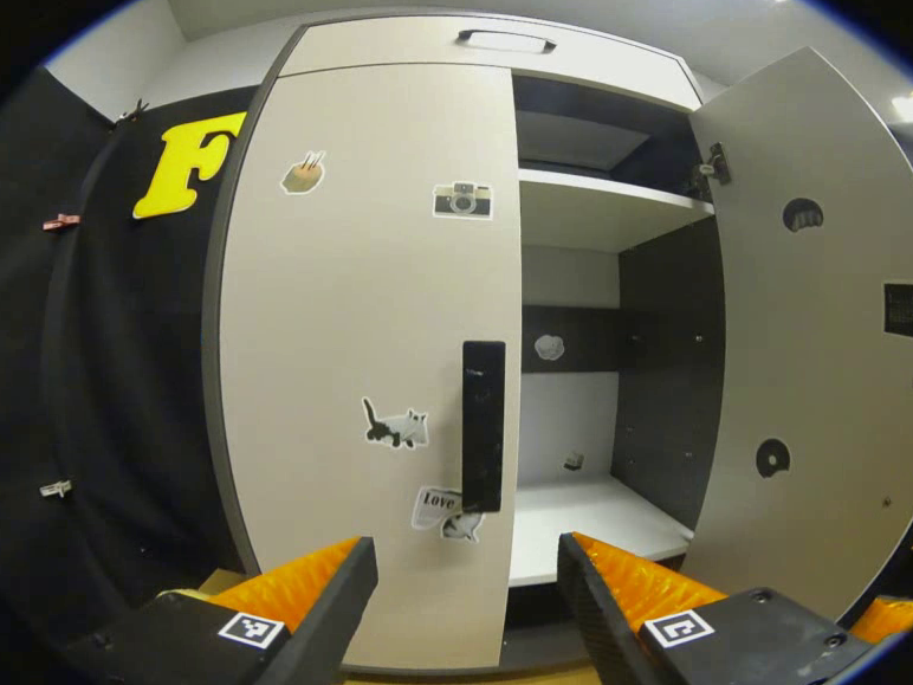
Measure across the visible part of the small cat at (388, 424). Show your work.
True size ≈ 4.7 cm
Edge pixels: (367, 419), (425, 434)
Size in pixels = √((425 − 367)² + (434 − 419)²) = 60 px
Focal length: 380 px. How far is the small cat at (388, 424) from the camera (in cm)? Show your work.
Depth = focal length × true size ÷ size in pixels = 380 × 4.7 ÷ 60 = 29.8 cm
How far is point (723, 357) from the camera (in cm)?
34.7
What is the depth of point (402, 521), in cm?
29.0
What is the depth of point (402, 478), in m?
0.288
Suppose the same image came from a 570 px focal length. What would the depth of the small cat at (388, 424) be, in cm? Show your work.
Depth = focal length × true size ÷ size in pixels = 570 × 4.7 ÷ 60 = 44.6 cm
